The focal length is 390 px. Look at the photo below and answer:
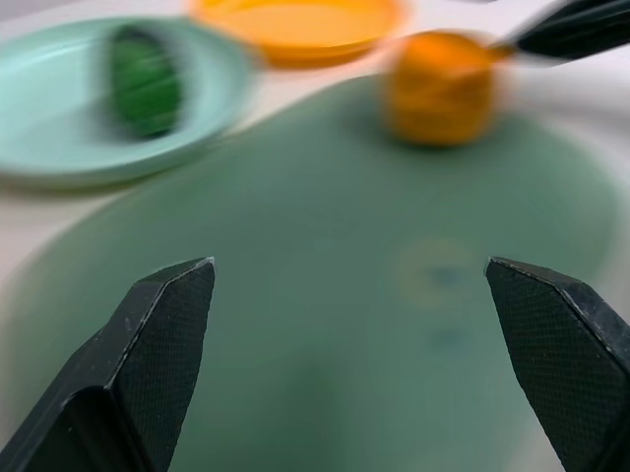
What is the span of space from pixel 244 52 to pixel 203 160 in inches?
3.91

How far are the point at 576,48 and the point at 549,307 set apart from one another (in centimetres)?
22.0

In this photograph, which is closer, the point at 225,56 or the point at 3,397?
the point at 3,397

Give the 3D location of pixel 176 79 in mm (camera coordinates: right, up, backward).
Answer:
(-79, 91, -221)

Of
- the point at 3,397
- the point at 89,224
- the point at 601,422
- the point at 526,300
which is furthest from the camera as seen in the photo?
the point at 89,224

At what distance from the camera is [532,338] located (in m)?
0.08

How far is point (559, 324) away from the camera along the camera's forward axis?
7.1 centimetres

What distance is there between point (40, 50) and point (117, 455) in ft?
1.13

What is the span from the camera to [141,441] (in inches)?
2.40

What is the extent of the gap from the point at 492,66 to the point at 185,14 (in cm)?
32.6

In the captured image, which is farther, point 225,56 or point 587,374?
point 225,56

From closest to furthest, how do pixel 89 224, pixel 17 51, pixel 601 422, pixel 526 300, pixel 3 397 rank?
pixel 601 422 → pixel 526 300 → pixel 3 397 → pixel 89 224 → pixel 17 51

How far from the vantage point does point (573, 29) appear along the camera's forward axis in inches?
8.52

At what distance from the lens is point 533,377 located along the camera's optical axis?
0.263 feet

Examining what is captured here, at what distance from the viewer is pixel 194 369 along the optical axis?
0.276 feet

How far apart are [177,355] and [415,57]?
20.5 centimetres

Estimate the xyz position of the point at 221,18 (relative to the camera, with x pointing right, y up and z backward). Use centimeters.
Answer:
(-8.9, 21.0, -36.7)

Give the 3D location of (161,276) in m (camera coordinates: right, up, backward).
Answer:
(-0.031, -0.008, -0.079)

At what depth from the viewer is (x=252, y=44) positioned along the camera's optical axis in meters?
0.31

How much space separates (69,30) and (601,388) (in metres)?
0.38

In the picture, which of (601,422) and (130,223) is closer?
(601,422)

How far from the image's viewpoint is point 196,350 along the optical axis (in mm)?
86

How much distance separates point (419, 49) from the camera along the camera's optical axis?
218 millimetres
